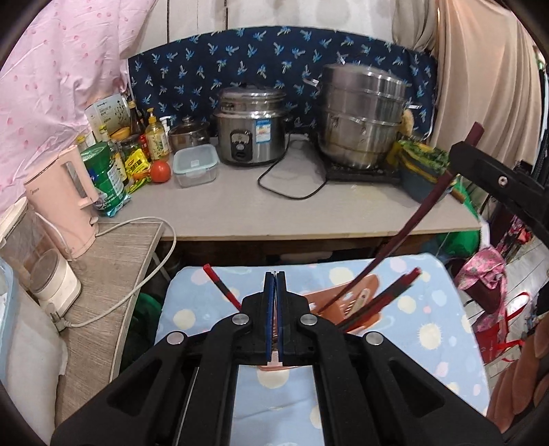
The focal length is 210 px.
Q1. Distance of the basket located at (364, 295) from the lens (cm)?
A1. around 28.6 cm

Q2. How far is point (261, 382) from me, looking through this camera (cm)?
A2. around 27.3 cm

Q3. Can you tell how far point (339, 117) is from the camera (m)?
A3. around 0.537 m

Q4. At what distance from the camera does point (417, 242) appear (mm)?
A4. around 736 mm

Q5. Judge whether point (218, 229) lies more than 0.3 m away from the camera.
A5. yes

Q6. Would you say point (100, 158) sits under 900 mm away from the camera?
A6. yes

